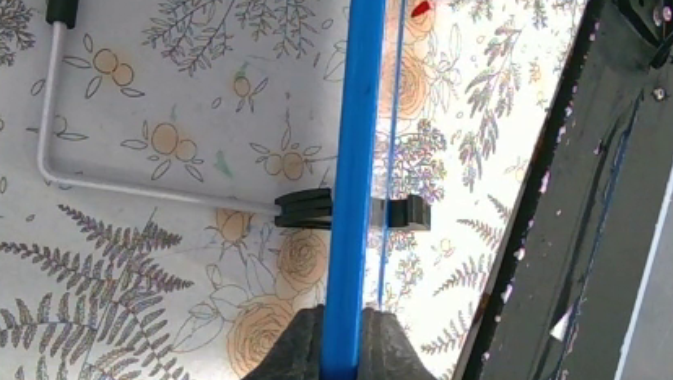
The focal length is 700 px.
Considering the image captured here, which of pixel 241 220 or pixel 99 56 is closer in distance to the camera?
pixel 99 56

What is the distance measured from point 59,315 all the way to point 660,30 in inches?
17.15

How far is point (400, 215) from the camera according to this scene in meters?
0.32

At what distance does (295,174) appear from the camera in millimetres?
320

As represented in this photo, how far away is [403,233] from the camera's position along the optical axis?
14.04 inches

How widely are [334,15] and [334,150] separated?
6.4 centimetres

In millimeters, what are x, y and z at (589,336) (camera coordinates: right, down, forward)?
(163, 95, 439)

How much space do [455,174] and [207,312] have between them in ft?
0.52

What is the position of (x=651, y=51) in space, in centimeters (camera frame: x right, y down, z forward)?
(22.3, -9.8, 49.3)

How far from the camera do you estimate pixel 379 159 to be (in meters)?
0.35

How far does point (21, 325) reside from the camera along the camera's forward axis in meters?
0.25

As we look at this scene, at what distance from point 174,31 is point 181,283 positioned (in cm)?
10.3

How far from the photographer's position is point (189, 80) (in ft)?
0.96

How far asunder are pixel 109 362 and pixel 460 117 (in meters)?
0.22

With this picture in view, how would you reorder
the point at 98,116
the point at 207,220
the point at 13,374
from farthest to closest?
the point at 207,220
the point at 98,116
the point at 13,374

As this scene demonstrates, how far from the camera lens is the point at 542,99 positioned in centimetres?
42.6

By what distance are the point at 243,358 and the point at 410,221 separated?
9.4 cm

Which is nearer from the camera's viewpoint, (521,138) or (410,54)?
(410,54)

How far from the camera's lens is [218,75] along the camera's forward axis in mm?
301

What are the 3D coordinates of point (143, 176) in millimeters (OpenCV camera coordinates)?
(-76, -5, 280)

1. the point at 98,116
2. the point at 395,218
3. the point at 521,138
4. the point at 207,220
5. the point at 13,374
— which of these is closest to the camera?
the point at 13,374

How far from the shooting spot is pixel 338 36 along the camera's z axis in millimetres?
338

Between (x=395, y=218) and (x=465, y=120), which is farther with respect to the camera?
(x=465, y=120)
